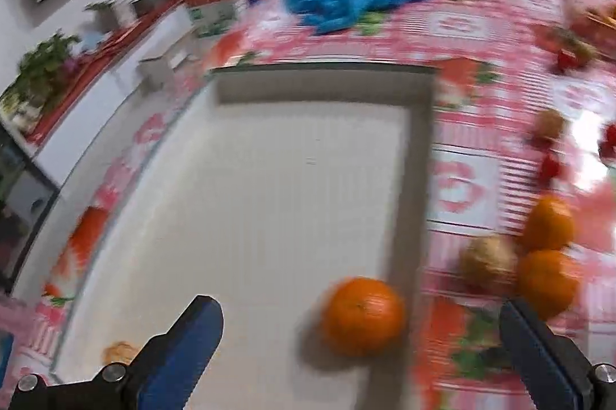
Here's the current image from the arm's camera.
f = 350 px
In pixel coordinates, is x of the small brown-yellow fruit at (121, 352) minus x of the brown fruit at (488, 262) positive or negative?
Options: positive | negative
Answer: negative
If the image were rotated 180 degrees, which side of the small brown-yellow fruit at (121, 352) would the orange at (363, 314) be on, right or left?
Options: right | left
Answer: left
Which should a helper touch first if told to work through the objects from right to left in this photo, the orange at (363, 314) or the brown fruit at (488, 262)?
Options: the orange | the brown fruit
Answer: the brown fruit
